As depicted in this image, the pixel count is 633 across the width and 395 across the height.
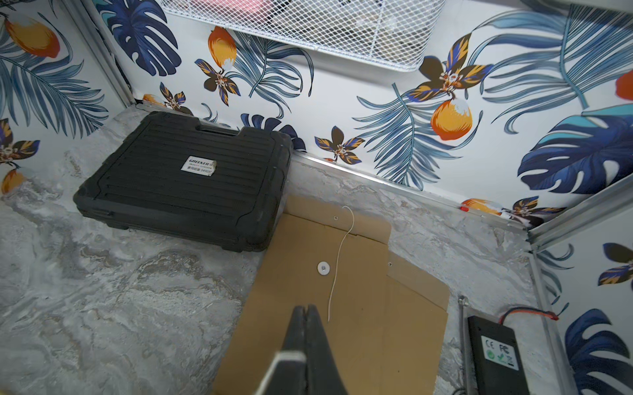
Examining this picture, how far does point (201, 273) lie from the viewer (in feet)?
1.369

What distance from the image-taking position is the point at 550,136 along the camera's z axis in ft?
1.336

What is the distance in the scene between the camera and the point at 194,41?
52.1 cm

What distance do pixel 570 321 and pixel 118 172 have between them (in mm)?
905

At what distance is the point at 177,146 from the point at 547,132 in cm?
73.2

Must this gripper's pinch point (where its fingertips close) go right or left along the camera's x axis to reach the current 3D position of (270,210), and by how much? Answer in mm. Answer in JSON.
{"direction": "left", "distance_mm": 71}

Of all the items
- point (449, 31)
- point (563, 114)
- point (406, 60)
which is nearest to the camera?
point (406, 60)

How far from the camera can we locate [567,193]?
1.554ft

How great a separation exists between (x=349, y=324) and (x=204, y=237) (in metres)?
0.298

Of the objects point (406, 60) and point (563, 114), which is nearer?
point (406, 60)

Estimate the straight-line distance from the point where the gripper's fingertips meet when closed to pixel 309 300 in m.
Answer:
0.335

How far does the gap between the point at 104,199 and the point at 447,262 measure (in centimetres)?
68.6

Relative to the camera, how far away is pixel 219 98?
24.51 inches

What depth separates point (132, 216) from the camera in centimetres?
40.0

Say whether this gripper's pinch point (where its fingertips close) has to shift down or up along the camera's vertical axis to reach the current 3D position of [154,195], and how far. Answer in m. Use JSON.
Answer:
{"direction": "up", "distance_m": 0.046}

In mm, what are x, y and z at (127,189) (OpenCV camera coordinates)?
(-339, -7, 417)

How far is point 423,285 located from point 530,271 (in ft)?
0.871

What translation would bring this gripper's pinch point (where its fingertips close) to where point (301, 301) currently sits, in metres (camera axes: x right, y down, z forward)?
(-0.011, 0.132, 0.305)

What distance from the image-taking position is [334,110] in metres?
0.526

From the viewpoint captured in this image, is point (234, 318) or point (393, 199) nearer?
point (234, 318)

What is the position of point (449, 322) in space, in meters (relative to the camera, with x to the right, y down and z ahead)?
(0.261, 0.221, 0.405)

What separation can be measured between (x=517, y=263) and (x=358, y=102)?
1.598 feet

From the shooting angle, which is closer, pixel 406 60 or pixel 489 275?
pixel 406 60

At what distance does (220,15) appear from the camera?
0.318m

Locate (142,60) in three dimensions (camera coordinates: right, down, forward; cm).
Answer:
(-45.6, -34.6, 61.5)

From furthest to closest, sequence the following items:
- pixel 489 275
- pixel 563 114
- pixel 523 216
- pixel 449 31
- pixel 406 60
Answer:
pixel 523 216
pixel 489 275
pixel 563 114
pixel 449 31
pixel 406 60

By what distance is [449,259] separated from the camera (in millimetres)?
479
